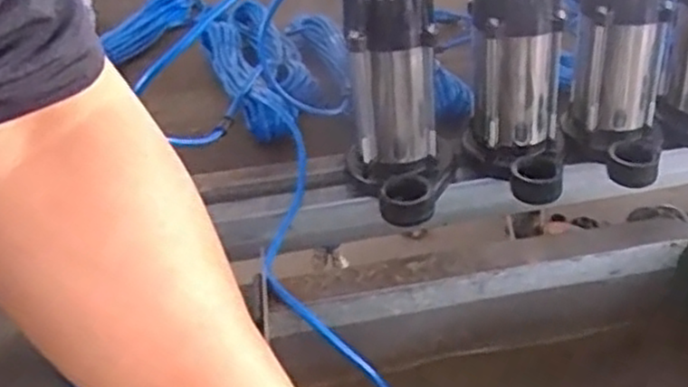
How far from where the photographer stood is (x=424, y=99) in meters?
0.76

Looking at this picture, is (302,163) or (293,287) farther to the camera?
(302,163)

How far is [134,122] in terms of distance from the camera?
371 mm

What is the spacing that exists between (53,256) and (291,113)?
0.53 metres

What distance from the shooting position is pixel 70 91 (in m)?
0.35

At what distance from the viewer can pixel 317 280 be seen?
669 mm

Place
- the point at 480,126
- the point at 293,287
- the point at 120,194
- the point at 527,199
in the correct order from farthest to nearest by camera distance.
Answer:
the point at 480,126, the point at 527,199, the point at 293,287, the point at 120,194

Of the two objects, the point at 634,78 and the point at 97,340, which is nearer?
the point at 97,340

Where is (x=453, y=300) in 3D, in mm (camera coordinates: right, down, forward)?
(106, 102, 666)

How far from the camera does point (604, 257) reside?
668 mm

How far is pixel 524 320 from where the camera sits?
695 millimetres

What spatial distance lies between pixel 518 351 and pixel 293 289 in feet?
0.78

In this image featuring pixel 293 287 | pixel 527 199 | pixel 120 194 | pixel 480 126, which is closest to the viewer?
pixel 120 194

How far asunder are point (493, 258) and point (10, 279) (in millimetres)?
426

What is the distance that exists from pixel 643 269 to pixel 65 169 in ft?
1.79

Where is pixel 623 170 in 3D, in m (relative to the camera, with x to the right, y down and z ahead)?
(0.305, -0.024, 0.730)

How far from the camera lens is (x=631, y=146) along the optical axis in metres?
0.75

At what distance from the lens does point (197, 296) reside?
14.47 inches

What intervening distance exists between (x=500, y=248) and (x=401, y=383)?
162 millimetres

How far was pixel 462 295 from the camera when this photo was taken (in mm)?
666

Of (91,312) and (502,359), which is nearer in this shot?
(91,312)

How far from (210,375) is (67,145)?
0.13 m

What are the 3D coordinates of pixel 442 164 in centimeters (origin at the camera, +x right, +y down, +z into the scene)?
(11.1, -3.2, 77.7)
